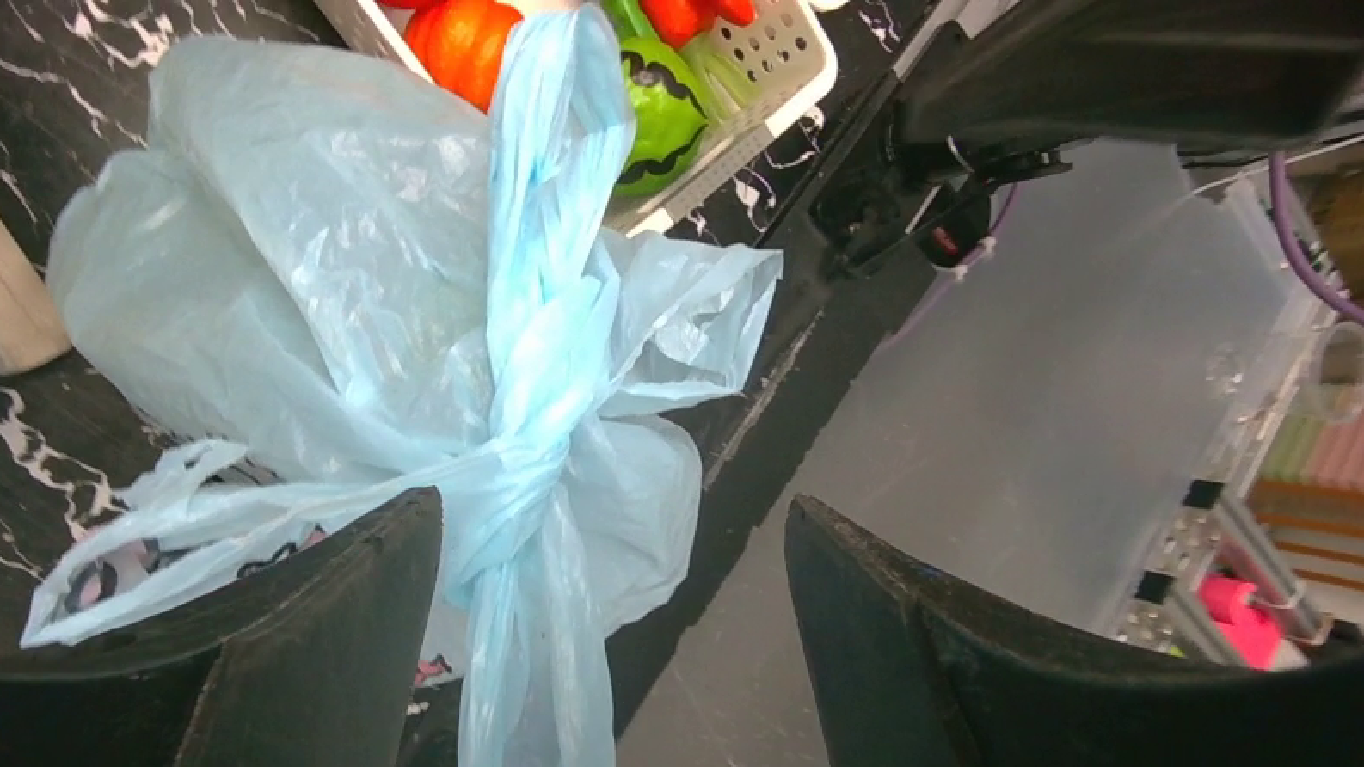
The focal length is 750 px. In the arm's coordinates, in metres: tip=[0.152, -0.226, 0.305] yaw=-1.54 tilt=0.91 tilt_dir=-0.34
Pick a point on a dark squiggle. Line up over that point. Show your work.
Dark squiggle: pixel (647, 167)
Where the gripper would land: (560, 489)
Gap right in the picture ≈ 0.118 m
Gap up in the picture ≈ 0.137 m
Picture right, in the arm's axes = (cos(yaw), sin(yaw)) = (cos(-1.54), sin(-1.54)) = (0.031, -1.000)
Picture up, in the arm's axes = (-sin(yaw), cos(yaw)) = (1.000, 0.031)
Move = gap right · picture right + gap up · picture up = 0.118 · (0.031, -1.000) + 0.137 · (1.000, 0.031) = (0.141, -0.114) m
Goal = tip + move = (0.152, -0.226) + (0.141, -0.114) = (0.293, -0.340) m
Distance to move = √(0.141² + (-0.114)²) = 0.181 m
Lined up already (within 0.02 m)? 0.181 ≥ 0.02, so no
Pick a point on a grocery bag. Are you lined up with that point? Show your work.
Grocery bag: pixel (353, 296)
Where the gripper would land: (560, 489)
Gap right in the picture ≈ -0.042 m
Gap up in the picture ≈ 0.047 m
Picture right, in the arm's axes = (cos(yaw), sin(yaw)) = (cos(-1.54), sin(-1.54)) = (0.031, -1.000)
Picture up, in the arm's axes = (-sin(yaw), cos(yaw)) = (1.000, 0.031)
Move = gap right · picture right + gap up · picture up = -0.042 · (0.031, -1.000) + 0.047 · (1.000, 0.031) = (0.046, 0.043) m
Goal = tip + move = (0.152, -0.226) + (0.046, 0.043) = (0.198, -0.183) m
Distance to move = √(0.046² + 0.043²) = 0.063 m
Lined up (within 0.02 m)? 0.063 ≥ 0.02, so no
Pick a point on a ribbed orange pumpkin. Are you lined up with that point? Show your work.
Ribbed orange pumpkin: pixel (460, 43)
Where the gripper would land: (560, 489)
Gap right in the picture ≈ 0.020 m, ignoring height (the point only appears left of the landing spot because of the viewpoint)
Gap up in the picture ≈ 0.180 m
Picture right, in the arm's axes = (cos(yaw), sin(yaw)) = (cos(-1.54), sin(-1.54)) = (0.031, -1.000)
Picture up, in the arm's axes = (-sin(yaw), cos(yaw)) = (1.000, 0.031)
Move = gap right · picture right + gap up · picture up = 0.020 · (0.031, -1.000) + 0.180 · (1.000, 0.031) = (0.181, -0.014) m
Goal = tip + move = (0.152, -0.226) + (0.181, -0.014) = (0.333, -0.240) m
Distance to move = √(0.181² + (-0.014)²) = 0.182 m
Lined up (within 0.02 m)? 0.182 ≥ 0.02, so no
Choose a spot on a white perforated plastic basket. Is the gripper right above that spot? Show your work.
White perforated plastic basket: pixel (783, 55)
Where the gripper would land: (560, 489)
Gap right in the picture ≈ 0.211 m
Gap up in the picture ≈ 0.215 m
Picture right, in the arm's axes = (cos(yaw), sin(yaw)) = (cos(-1.54), sin(-1.54)) = (0.031, -1.000)
Picture up, in the arm's axes = (-sin(yaw), cos(yaw)) = (1.000, 0.031)
Move = gap right · picture right + gap up · picture up = 0.211 · (0.031, -1.000) + 0.215 · (1.000, 0.031) = (0.222, -0.204) m
Goal = tip + move = (0.152, -0.226) + (0.222, -0.204) = (0.374, -0.430) m
Distance to move = √(0.222² + (-0.204)²) = 0.301 m
Lined up (within 0.02 m)? 0.301 ≥ 0.02, so no
